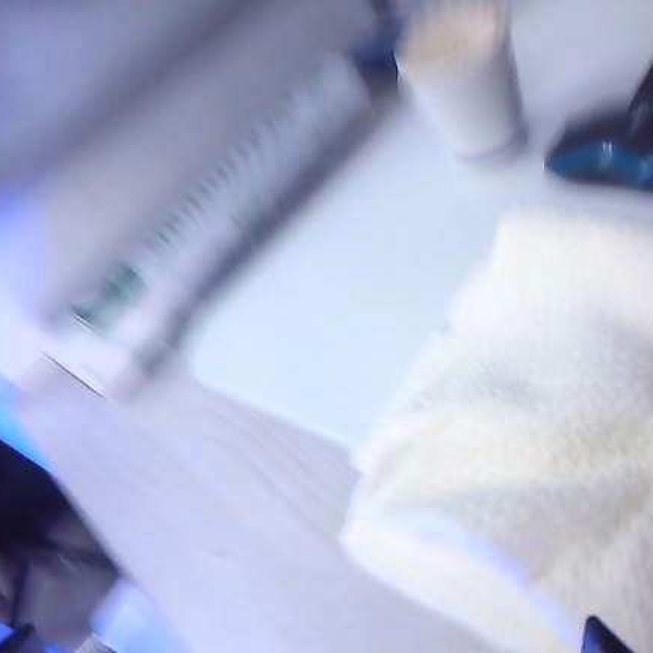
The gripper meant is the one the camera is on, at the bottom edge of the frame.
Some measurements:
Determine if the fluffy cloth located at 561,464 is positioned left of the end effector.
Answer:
No
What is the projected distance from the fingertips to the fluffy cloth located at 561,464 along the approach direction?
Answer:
5.7 in
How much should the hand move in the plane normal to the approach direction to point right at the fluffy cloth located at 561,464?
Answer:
3.0 in to the right, 3.6 in down
